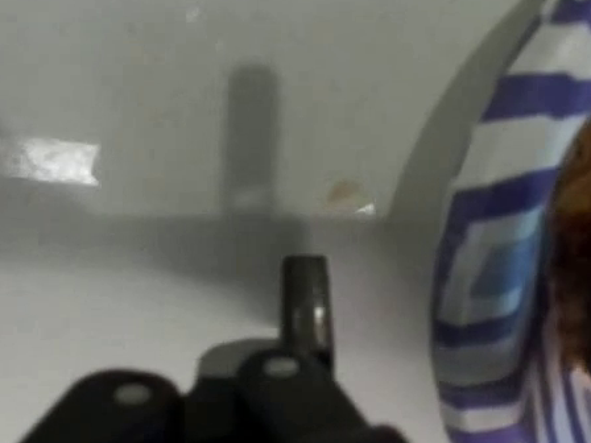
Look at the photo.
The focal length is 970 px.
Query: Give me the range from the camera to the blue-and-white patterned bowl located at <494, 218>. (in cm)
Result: Looks like 13.5 cm.
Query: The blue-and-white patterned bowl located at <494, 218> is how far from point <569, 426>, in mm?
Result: My estimate is 51 mm.
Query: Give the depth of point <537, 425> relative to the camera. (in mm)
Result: The depth is 154 mm.
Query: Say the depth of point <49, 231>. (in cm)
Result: I'd estimate 16.7 cm.
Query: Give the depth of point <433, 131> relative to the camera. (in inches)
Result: Close to 6.5 in.
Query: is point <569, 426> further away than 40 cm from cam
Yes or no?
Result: No.
